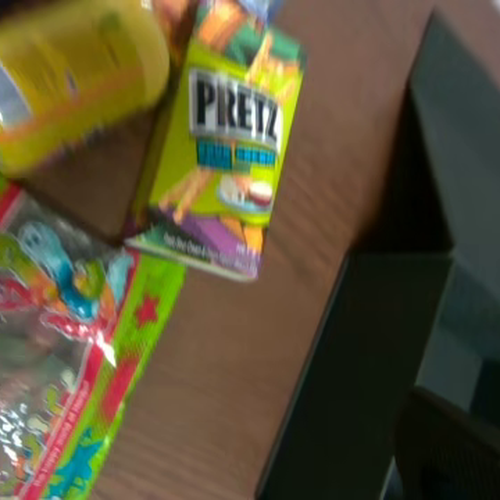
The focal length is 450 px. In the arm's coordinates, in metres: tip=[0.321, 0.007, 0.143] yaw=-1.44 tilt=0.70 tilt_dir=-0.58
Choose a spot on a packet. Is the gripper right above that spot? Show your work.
Packet: pixel (213, 171)
Spot straight below the gripper: (45, 334)
Gap right in the picture ≈ 0.082 m
Gap up in the picture ≈ 0.084 m
Picture right, in the arm's axes = (cos(yaw), sin(yaw)) = (cos(-1.44), sin(-1.44)) = (0.130, -0.991)
Picture up, in the arm's axes = (-sin(yaw), cos(yaw)) = (0.991, 0.130)
Move = gap right × picture right + gap up × picture up = 0.082 × (0.130, -0.991) + 0.084 × (0.991, 0.130) = (0.094, -0.070) m
Target = tip + move = (0.321, 0.007) + (0.094, -0.070) = (0.415, -0.063) m
Length of the move = √(0.094² + (-0.070)²) = 0.117 m
Lined up (within 0.02 m)? 0.117 ≥ 0.02, so no
